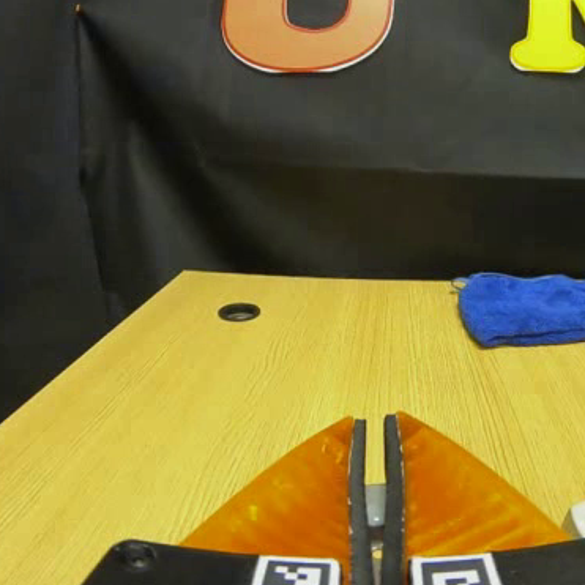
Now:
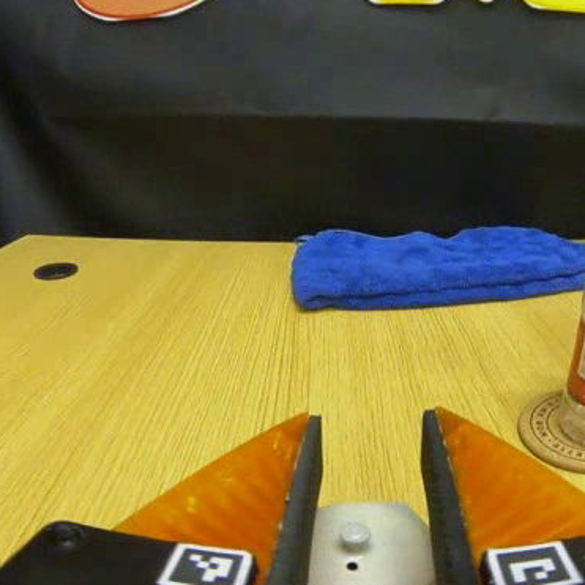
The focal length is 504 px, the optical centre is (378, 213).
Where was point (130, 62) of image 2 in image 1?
[291, 113]
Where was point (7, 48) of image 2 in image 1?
[152, 88]
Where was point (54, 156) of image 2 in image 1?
[210, 196]
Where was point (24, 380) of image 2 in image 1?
[274, 423]
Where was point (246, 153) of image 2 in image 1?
[407, 203]
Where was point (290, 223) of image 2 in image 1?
[443, 267]
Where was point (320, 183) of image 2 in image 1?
[472, 231]
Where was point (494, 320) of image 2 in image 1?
out of view
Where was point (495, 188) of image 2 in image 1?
out of view
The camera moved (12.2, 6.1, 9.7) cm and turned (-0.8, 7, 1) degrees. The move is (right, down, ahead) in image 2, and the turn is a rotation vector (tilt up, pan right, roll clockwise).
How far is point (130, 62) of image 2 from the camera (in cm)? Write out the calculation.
Match in image 1: (291, 113)
Lens distortion: too large to triangulate
Depth by eye ≈ 61.1 cm
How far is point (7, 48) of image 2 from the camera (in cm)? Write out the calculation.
Match in image 1: (152, 88)
Lens distortion: too large to triangulate
Depth by eye ≈ 59.6 cm
